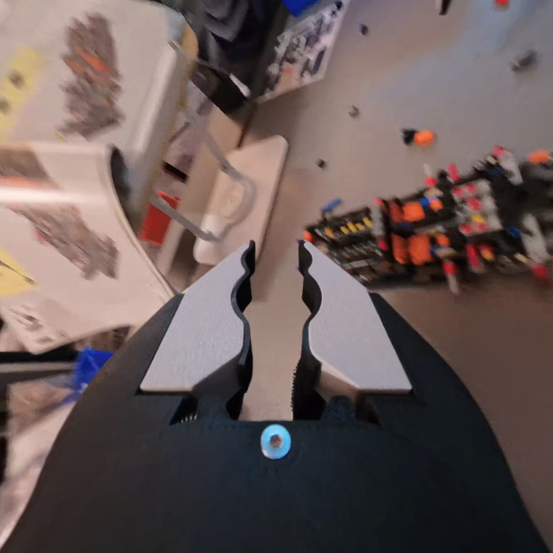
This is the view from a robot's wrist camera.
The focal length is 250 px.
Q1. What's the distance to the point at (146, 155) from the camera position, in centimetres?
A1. 25.9 centimetres

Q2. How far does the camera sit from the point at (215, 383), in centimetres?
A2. 6.7 centimetres

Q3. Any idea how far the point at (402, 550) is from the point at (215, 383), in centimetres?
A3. 4.7 centimetres

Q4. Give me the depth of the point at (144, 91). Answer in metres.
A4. 0.276 metres

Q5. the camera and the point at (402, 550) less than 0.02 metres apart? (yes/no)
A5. no

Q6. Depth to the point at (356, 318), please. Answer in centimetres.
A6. 8.3 centimetres

